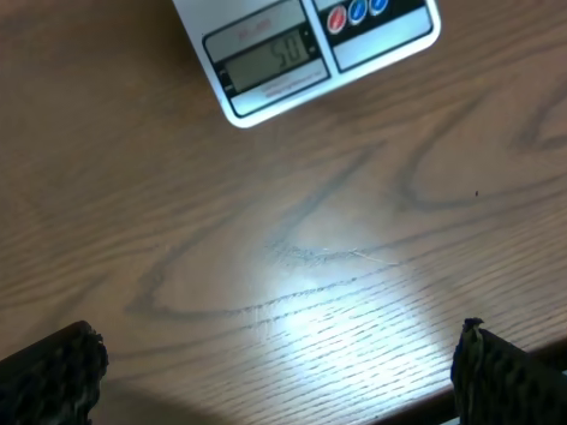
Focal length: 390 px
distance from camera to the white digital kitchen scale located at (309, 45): 25 cm
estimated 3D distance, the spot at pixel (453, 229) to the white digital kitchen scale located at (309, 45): 17 cm
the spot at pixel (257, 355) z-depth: 30 cm
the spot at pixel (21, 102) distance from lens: 27 cm
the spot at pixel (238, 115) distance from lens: 26 cm
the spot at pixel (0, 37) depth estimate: 26 cm
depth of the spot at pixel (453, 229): 29 cm
